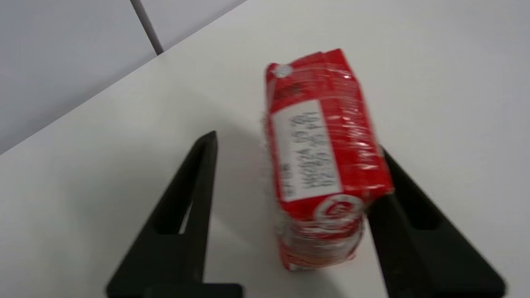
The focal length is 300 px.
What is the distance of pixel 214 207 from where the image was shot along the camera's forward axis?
0.16 meters

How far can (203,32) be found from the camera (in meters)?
0.24

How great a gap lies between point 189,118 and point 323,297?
5.33 inches

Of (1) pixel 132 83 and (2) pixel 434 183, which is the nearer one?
(2) pixel 434 183

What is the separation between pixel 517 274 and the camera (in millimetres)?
135

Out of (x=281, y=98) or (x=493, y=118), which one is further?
(x=493, y=118)

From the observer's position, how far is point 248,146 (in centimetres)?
18.4

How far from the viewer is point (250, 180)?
0.17 metres

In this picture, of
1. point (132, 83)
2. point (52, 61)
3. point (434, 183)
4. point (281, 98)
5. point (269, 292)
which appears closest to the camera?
point (281, 98)

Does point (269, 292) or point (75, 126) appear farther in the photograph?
point (75, 126)

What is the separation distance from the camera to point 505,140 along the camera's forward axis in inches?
6.77

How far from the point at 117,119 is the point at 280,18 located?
152mm

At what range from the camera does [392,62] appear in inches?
8.33

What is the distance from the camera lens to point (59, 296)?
0.479 ft

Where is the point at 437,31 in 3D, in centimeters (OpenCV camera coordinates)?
(13.2, -8.9, 22.5)

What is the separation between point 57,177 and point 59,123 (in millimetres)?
45

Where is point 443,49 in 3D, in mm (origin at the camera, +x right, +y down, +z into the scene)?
(130, -72, 214)

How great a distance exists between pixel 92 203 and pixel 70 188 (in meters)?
0.02

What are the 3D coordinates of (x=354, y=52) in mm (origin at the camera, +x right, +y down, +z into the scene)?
(67, -72, 220)

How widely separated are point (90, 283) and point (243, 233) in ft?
0.27

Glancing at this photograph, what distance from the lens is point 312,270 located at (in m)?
0.14

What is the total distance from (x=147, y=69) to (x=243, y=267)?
16.7cm

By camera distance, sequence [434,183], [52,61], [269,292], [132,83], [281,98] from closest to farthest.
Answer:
[281,98] < [269,292] < [434,183] < [52,61] < [132,83]
